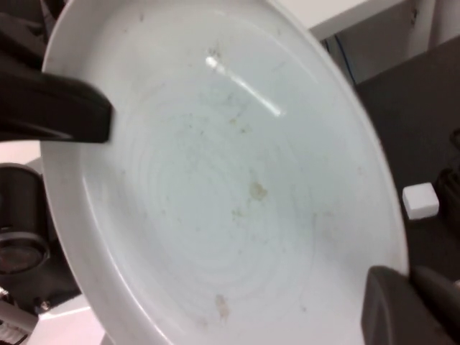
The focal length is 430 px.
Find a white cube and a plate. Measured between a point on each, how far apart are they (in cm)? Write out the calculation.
White cube: pixel (420, 200), depth ~ 53.4 cm
Plate: pixel (232, 217), depth ~ 17.7 cm
Gap in the image plane ~ 23.2 cm
Depth gap = 53.4 - 17.7 = 35.7 cm
Straight-line distance = sqrt(gap in the image plane**2 + depth gap**2) = sqrt(23.2**2 + 35.7**2) = 42.6 cm
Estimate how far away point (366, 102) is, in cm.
67.4
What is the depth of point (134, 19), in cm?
17.4
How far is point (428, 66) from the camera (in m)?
0.682
